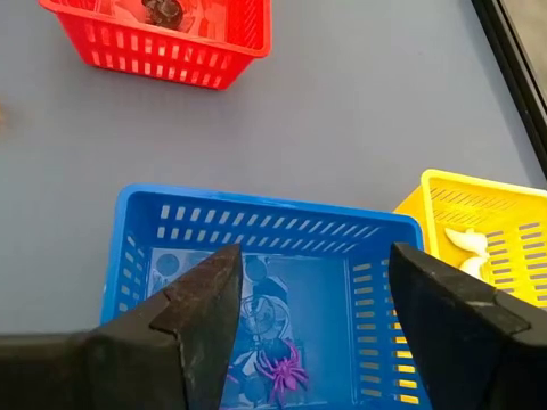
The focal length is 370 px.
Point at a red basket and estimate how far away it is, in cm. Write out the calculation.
Position in the image: (120, 44)
Edges: (74, 44), (270, 44)
Size in pixels = 270 − 74 = 196 px
Actual size ≈ 10.6 cm
Depth = focal length × actual size / size in pixels = 370 × 10.6 / 196 = 20.0 cm
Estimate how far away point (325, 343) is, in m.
0.218
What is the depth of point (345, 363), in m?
0.217
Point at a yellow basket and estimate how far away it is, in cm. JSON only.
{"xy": [459, 203], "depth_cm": 24.9}
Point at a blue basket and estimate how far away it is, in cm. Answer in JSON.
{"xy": [318, 314], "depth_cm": 22.2}
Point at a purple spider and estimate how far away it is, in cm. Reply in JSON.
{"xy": [285, 371], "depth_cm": 20.0}
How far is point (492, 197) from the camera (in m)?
0.246
